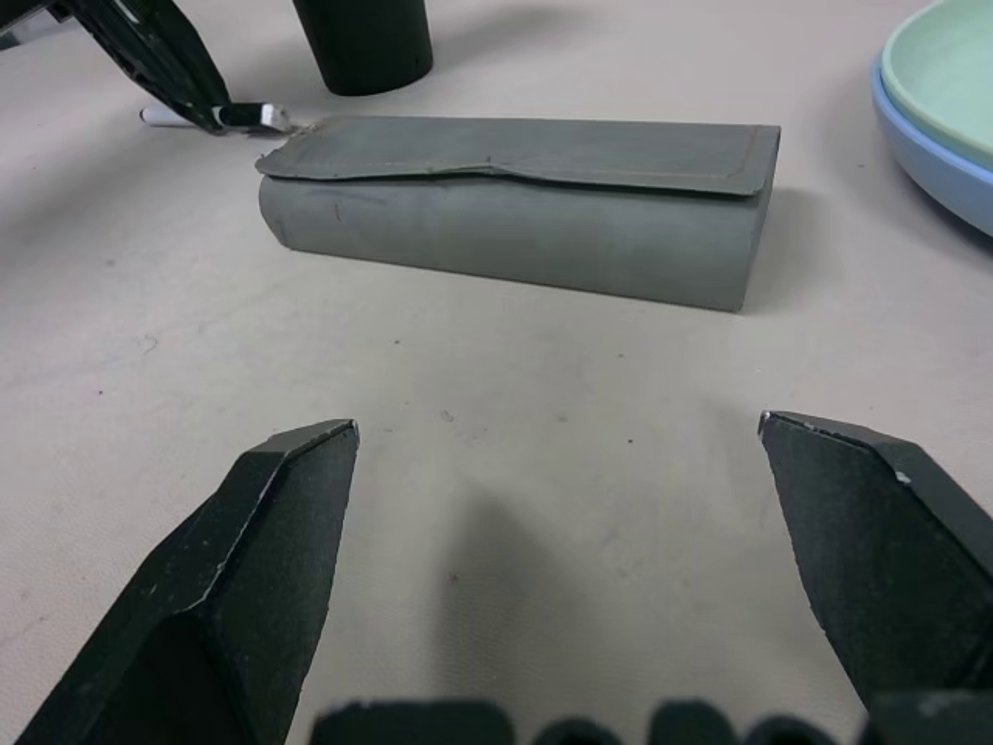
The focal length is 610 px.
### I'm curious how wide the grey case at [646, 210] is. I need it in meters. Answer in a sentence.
The real-world width of the grey case at [646, 210] is close to 0.047 meters.

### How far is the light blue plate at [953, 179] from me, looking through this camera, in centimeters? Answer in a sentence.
From the viewpoint of this photo, the light blue plate at [953, 179] is 13.7 centimeters away.

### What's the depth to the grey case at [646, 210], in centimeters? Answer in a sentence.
In camera coordinates, the grey case at [646, 210] has a depth of 14.7 centimeters.

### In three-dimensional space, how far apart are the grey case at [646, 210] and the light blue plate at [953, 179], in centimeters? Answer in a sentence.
A string stretched from the grey case at [646, 210] to the light blue plate at [953, 179] would measure 6.9 centimeters.

